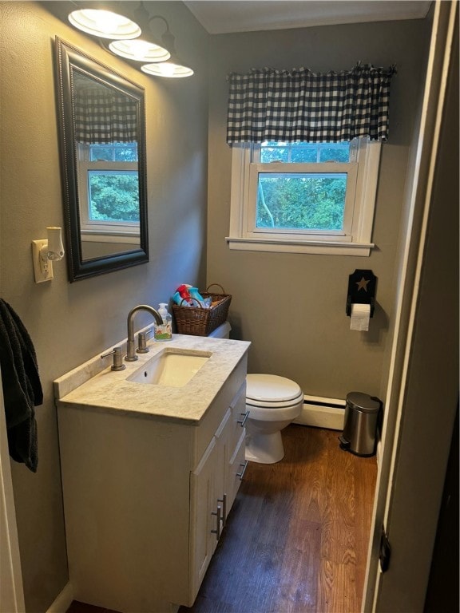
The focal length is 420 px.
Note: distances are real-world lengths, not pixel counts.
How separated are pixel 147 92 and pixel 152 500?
173 cm

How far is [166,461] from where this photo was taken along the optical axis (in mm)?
1437

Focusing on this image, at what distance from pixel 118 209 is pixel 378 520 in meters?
1.52

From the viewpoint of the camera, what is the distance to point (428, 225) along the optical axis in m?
0.57

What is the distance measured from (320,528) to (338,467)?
549 mm

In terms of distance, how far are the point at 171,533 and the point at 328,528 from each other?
0.94m

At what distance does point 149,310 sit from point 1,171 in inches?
31.1

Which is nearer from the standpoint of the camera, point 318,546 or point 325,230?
point 318,546

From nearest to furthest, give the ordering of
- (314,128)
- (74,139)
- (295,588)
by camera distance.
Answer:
(74,139) → (295,588) → (314,128)

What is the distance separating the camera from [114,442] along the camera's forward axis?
1.47 meters

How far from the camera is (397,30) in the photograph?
7.95ft

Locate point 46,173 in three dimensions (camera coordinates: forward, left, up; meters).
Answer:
(1.35, 0.58, 0.42)

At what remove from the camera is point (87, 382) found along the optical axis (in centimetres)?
161

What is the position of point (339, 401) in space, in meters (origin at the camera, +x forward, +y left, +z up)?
(2.98, -0.77, -0.66)

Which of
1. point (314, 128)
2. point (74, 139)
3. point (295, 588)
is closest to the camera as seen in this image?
point (74, 139)

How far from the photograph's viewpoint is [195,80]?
99.2 inches

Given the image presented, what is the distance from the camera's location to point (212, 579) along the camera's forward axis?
5.84 ft

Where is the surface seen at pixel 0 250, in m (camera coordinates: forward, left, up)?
(1.19, 0.64, 0.16)

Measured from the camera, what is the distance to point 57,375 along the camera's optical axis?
1488 mm

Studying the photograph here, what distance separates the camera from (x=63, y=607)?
1594mm

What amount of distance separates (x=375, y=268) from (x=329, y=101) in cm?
106

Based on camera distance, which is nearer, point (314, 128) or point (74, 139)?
point (74, 139)
